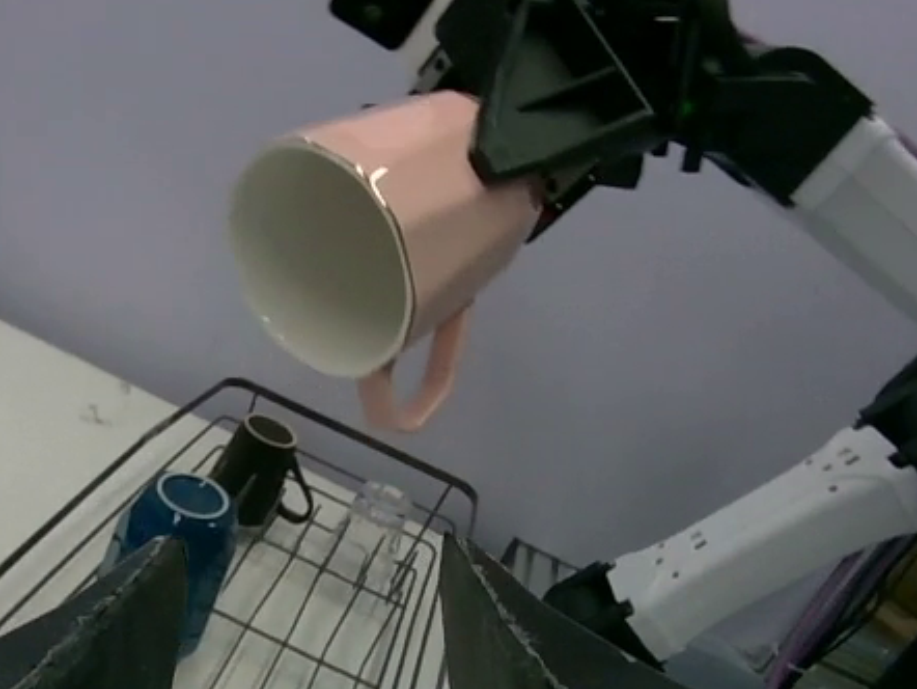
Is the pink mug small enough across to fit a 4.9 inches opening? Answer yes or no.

Yes.

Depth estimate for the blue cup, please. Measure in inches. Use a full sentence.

Judging by eye, the blue cup is 19.8 inches from the camera.

